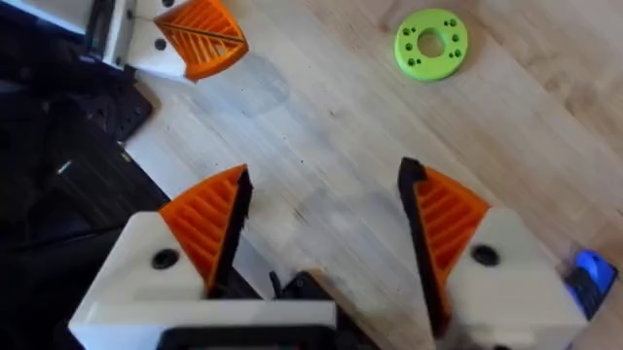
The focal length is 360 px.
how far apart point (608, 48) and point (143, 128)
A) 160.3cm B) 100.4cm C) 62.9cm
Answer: C) 62.9cm
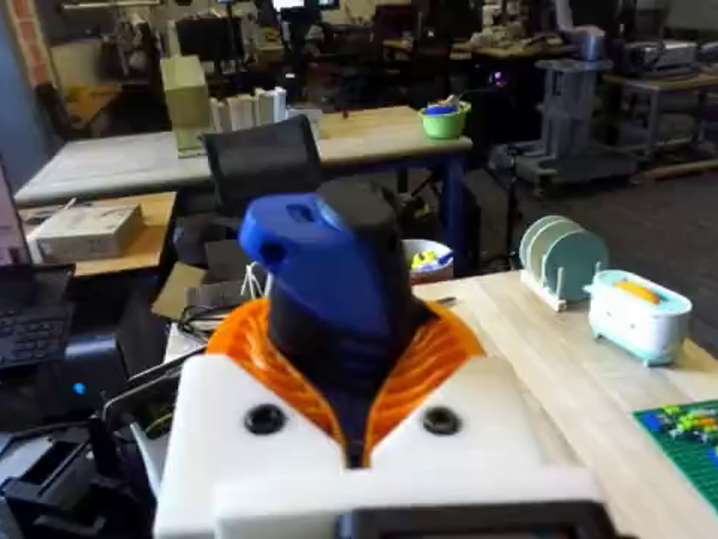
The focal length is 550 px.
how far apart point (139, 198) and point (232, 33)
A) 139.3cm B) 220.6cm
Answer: B) 220.6cm
